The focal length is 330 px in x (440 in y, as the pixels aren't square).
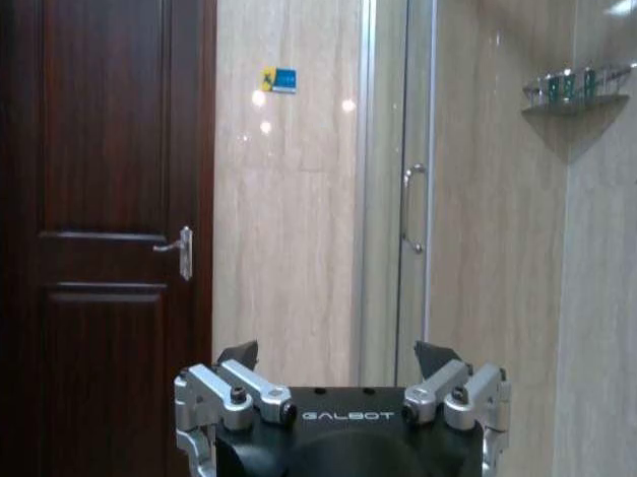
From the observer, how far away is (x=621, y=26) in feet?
3.832

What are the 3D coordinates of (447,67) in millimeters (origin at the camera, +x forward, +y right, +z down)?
(1241, 492, -487)

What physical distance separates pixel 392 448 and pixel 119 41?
1455 mm

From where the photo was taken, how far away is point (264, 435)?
0.122 metres

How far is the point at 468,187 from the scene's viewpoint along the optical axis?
129.3 cm

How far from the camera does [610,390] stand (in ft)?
3.766

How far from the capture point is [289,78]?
1.195m

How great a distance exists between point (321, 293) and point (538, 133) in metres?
1.012

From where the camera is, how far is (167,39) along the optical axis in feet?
4.025

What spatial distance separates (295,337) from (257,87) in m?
0.693

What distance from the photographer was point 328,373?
1.234 metres

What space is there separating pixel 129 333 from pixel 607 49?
1.949 metres

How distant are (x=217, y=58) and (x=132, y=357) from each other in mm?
891

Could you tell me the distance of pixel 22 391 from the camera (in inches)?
46.95

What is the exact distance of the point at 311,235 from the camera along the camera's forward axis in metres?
1.217

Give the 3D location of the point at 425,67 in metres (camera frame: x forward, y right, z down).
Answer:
(0.778, 0.255, -0.305)

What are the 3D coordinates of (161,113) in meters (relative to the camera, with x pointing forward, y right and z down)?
(1.232, -0.585, -0.351)

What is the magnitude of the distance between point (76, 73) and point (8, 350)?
2.572 ft
